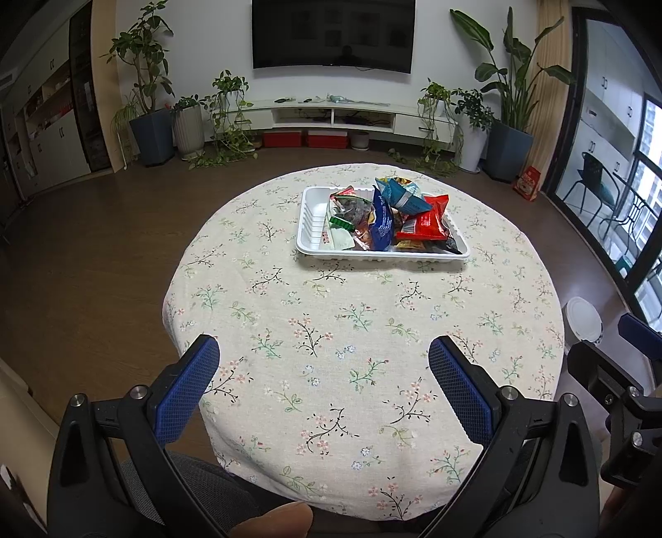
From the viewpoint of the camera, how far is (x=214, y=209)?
1.453 m

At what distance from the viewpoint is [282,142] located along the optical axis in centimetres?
212.5

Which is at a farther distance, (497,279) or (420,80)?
(420,80)

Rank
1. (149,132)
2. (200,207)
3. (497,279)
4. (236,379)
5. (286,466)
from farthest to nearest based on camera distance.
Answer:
(149,132), (200,207), (497,279), (236,379), (286,466)

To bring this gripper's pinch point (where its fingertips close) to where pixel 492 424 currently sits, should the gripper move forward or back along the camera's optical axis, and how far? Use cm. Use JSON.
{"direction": "back", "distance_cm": 8.1}

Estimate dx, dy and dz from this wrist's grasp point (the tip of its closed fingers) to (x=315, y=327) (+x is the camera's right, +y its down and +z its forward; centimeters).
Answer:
(-0.9, 4.3, 18.5)

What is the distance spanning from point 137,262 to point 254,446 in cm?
135.0

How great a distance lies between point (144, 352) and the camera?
0.807 meters

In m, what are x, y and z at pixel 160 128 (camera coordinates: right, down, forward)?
(-1.562, -1.322, 1.822)

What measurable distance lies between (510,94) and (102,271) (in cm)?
335.4

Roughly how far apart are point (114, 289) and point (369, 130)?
2.151 meters

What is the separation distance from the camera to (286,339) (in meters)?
0.301

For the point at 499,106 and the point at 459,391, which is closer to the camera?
the point at 459,391

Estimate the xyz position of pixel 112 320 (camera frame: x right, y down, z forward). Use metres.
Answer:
(-0.997, 0.256, 0.888)

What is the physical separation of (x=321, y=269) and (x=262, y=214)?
0.189 meters

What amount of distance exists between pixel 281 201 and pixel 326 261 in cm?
20.7

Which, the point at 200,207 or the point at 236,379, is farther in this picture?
the point at 200,207

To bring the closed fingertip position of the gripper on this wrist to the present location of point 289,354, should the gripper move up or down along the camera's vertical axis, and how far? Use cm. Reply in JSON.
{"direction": "down", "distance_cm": 6.8}

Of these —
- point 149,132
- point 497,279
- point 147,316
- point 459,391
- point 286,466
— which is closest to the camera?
point 459,391

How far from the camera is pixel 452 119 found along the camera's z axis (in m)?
1.741

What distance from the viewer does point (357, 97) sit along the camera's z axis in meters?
1.944

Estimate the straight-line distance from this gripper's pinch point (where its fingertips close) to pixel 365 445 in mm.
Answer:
171

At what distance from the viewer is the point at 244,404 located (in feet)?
0.777

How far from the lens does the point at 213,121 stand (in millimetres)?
1792

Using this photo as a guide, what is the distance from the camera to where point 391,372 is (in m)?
0.269

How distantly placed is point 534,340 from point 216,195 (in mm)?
1768

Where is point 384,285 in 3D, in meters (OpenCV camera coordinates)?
(0.090, 0.029, 0.368)
